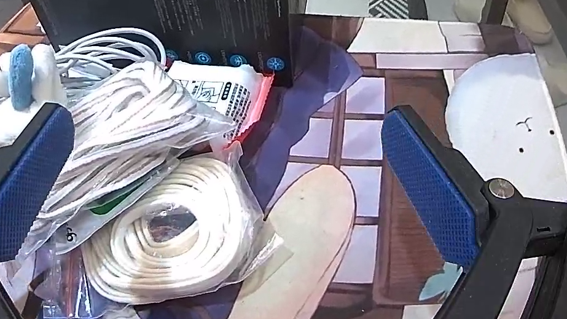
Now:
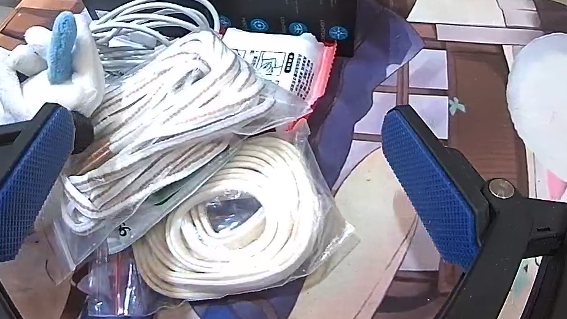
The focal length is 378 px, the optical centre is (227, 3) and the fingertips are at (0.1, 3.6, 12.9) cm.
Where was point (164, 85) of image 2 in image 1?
[110, 106]
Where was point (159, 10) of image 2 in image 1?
[110, 44]
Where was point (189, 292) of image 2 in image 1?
[131, 296]
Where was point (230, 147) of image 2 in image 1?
[166, 162]
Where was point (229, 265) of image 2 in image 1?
[166, 271]
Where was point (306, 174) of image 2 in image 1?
[237, 191]
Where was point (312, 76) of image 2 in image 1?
[249, 103]
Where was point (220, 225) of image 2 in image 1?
[160, 235]
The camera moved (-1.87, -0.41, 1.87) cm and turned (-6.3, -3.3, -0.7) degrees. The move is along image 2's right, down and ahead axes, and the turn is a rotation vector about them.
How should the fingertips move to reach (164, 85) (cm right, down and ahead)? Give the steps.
Same point in image 1: (110, 106)
Lens distortion: too large to triangulate
Depth by eye ≈ 14.3 cm
Right of the camera = (x − centre x) × depth ÷ focal length = (164 − 227) × 14.3 ÷ 378 = -2.4 cm
Down from the camera = (y − centre y) × depth ÷ focal length = (85 − 3) × 14.3 ÷ 378 = 3.1 cm
Offset = (right, down, depth) − fingertips = (-2.4, 3.1, 14.3) − (0.1, 3.6, 12.9) = (-2.5, -0.5, 1.4) cm
Is that point where the fingertips would close? maybe
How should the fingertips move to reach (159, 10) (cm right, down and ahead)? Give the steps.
Same point in image 1: (110, 44)
Lens distortion: too large to triangulate
Depth by eye ≈ 19.0 cm
Right of the camera = (x − centre x) × depth ÷ focal length = (159 − 227) × 19.0 ÷ 378 = -3.4 cm
Down from the camera = (y − centre y) × depth ÷ focal length = (10 − 3) × 19.0 ÷ 378 = 0.4 cm
Offset = (right, down, depth) − fingertips = (-3.4, 0.4, 19.0) − (0.1, 3.6, 12.9) = (-3.5, -3.2, 6.1) cm
Is that point where the fingertips would close? no
